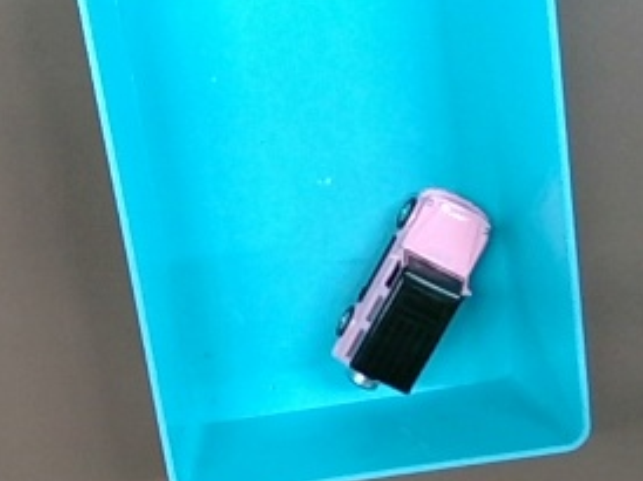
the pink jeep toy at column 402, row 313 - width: 5.3 cm.
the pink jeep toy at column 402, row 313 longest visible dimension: 13.2 cm.
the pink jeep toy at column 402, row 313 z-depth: 55.3 cm.
